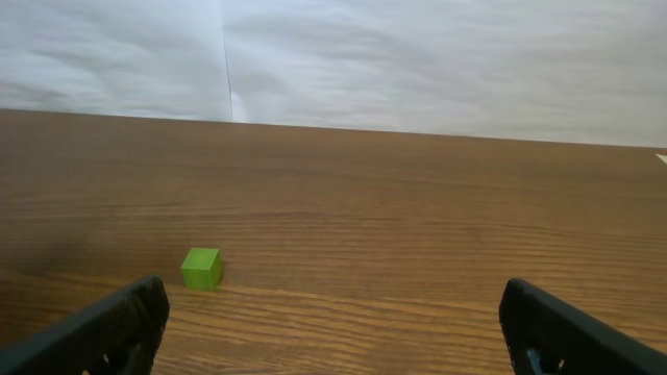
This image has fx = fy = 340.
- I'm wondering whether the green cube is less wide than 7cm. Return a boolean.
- true
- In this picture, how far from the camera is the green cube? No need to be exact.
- 30cm
